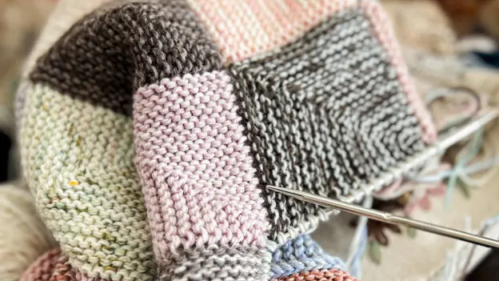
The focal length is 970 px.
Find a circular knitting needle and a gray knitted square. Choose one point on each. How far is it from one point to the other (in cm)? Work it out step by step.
Circular knitting needle: pixel (417, 224), depth ≈ 36.3 cm
Gray knitted square: pixel (325, 118), depth ≈ 38.2 cm
Offset in the image plane ≈ 5.4 cm
Depth offset = 38.2 - 36.3 = 1.9 cm
Straight-line distance = √(offset in the image plane² + depth offset²) = √(5.4² + 1.9²) = 5.7 cm
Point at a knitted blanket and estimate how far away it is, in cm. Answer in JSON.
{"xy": [221, 259], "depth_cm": 33.7}
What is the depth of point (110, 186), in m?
0.366
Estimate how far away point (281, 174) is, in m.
0.365
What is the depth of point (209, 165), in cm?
35.5
